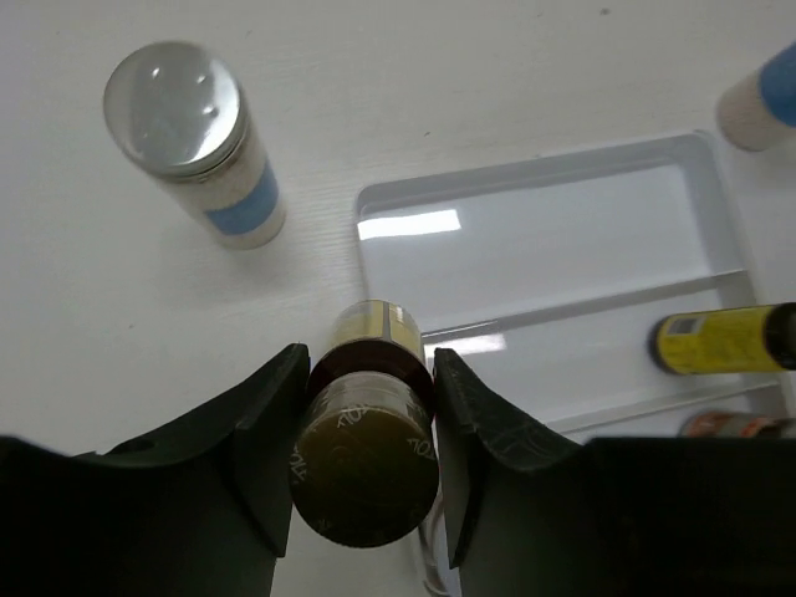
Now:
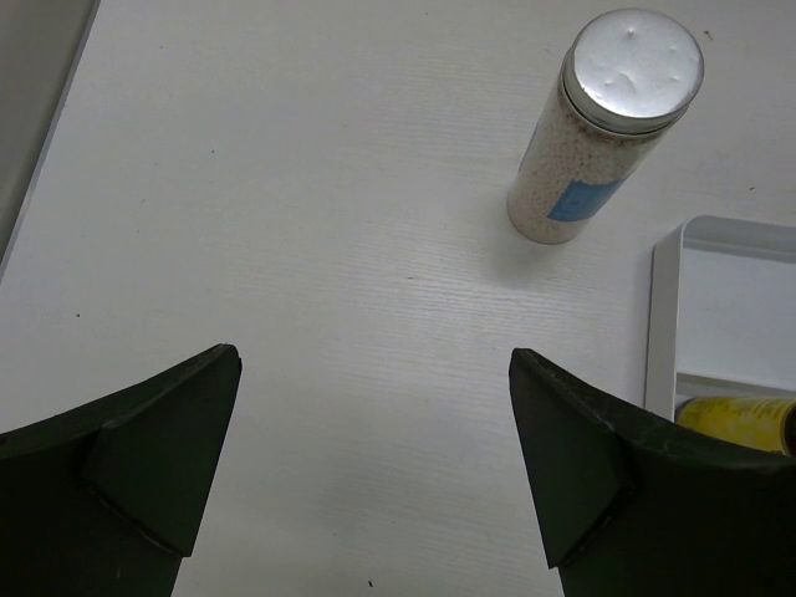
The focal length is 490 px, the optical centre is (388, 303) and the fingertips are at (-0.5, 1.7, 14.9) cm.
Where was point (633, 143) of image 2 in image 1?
[212, 177]
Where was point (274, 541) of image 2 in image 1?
out of view
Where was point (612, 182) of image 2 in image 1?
[242, 199]
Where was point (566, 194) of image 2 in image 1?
[214, 220]
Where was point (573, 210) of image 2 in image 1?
[237, 225]
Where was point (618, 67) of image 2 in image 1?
[154, 119]
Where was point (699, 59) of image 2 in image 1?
[233, 80]
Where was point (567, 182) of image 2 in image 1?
[203, 213]
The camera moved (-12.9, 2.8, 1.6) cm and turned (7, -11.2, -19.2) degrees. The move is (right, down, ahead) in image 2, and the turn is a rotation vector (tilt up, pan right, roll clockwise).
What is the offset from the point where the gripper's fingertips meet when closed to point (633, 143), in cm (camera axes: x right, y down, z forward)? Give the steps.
Same point in image 1: (212, 177)
Lens distortion: small
With the camera's turn undone = (212, 177) rotated by (-7, 11.2, 19.2) degrees = (353, 210)
Parallax in x = 353 - 633 = -280 px
Pixels from centre = 353 - 388 = -35 px
Depth = (focal length × move right - pixels from centre × move ahead) / parallax = (490 × (-12.9) - (-35) × 1.6) / (-280) = (-6321 - (-56)) / (-280) = -6265 / (-280) = 22.4 cm
Right of the camera = (x - centre x) × depth / focal length = (633 - 388) × 22.4 / 490 = 11.2 cm
Down from the camera = (y - centre y) × depth / focal length = (143 - 303) × 22.4 / 490 = -7.3 cm
From the fingertips = (right, down, depth) - fingertips = (11.2, -7.3, 22.4) - (-0.5, 1.7, 14.9) = (11.7, -9.0, 7.5) cm
Is that point where the fingertips would close? no
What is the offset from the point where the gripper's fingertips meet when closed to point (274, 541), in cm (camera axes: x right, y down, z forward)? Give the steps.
Same point in image 1: out of view, so can't triangulate
Depth by eye ≈ 31.0 cm
Right of the camera ≈ -7.3 cm
Down from the camera ≈ 15.2 cm
From the fingertips = (right, down, depth) - fingertips = (-7.3, 15.2, 31.0) - (-0.5, 1.7, 14.9) = (-6.8, 13.5, 16.1) cm
Is that point where the fingertips would close? no
